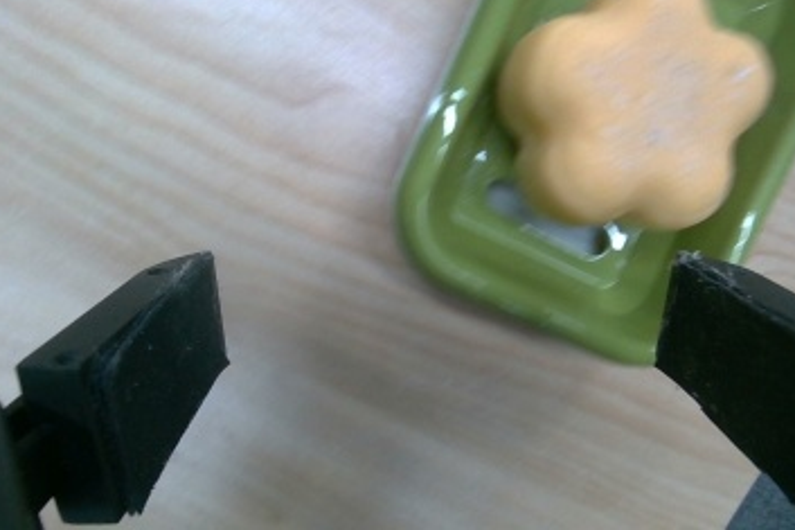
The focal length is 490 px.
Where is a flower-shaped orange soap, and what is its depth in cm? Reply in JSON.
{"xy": [636, 102], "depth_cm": 11.5}
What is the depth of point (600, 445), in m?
0.172
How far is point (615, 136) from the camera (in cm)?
11.4
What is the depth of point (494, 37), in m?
0.113
